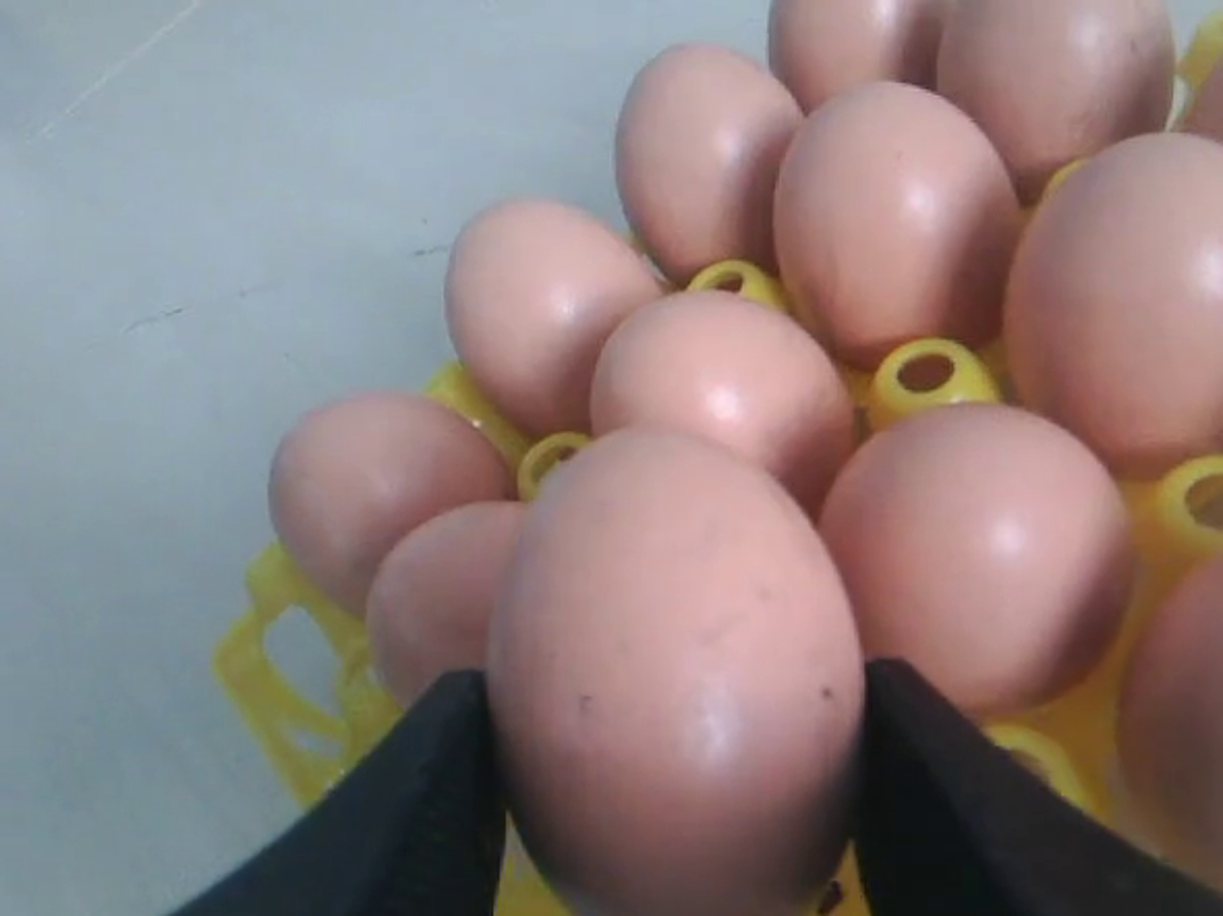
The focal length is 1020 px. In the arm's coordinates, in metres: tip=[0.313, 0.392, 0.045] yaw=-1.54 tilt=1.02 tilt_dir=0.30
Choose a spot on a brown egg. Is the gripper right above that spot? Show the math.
Brown egg: pixel (676, 695)
Going straight down, the gripper lands at: (673, 744)
Offset right in the picture ~ 0.011 m
Offset up in the picture ~ -0.005 m (measured parallel to the ground, though from here the point appears above the landing spot)
Picture right, in the arm's axes = (cos(yaw), sin(yaw)) = (cos(-1.54), sin(-1.54)) = (0.031, -1.000)
Picture up, in the arm's axes = (-sin(yaw), cos(yaw)) = (1.000, 0.031)
Move = offset right * picture right + offset up * picture up = 0.011 * (0.031, -1.000) + (-0.005) * (1.000, 0.031) = (-0.005, -0.011) m
Target = tip + move = (0.313, 0.392) + (-0.005, -0.011) = (0.308, 0.381) m
Distance to move = sqrt((-0.005)**2 + (-0.011)**2) = 0.012 m
Lined up (within 0.02 m)? 0.012 < 0.02, so yes
